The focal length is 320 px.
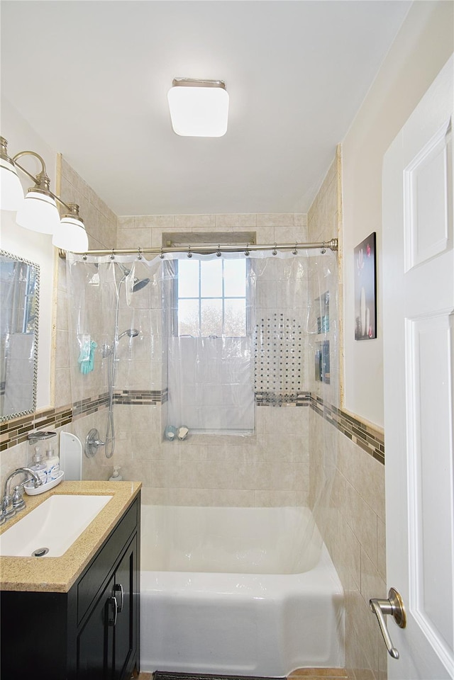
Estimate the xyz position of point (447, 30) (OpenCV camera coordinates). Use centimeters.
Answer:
(57, -80, 81)

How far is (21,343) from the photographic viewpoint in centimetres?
144

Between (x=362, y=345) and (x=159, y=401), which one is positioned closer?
(x=362, y=345)

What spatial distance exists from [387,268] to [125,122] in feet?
4.74

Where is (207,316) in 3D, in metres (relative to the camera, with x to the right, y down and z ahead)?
(-0.12, -0.14, 1.90)

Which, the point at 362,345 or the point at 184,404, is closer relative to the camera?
the point at 362,345

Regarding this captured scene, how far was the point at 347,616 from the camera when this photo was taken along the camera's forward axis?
152 cm

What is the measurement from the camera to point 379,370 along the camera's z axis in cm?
128

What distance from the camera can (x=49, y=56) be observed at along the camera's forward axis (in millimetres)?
1188

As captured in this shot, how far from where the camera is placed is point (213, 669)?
155 cm

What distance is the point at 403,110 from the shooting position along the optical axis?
107cm

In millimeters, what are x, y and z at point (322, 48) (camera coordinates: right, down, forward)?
(348, -1064, 1158)

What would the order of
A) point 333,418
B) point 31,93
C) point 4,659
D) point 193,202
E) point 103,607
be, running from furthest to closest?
1. point 193,202
2. point 333,418
3. point 31,93
4. point 103,607
5. point 4,659

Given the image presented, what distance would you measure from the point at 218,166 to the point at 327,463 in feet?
6.12

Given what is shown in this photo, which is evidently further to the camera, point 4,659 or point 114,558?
point 114,558

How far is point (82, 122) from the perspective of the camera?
1.53 meters

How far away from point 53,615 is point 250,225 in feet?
8.05

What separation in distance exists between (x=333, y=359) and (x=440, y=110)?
4.37 feet

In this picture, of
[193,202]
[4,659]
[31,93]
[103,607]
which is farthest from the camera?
[193,202]

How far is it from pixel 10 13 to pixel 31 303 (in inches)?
41.0

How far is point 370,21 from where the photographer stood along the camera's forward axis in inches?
41.6

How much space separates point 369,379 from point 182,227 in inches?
73.9

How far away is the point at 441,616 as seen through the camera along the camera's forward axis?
541 mm
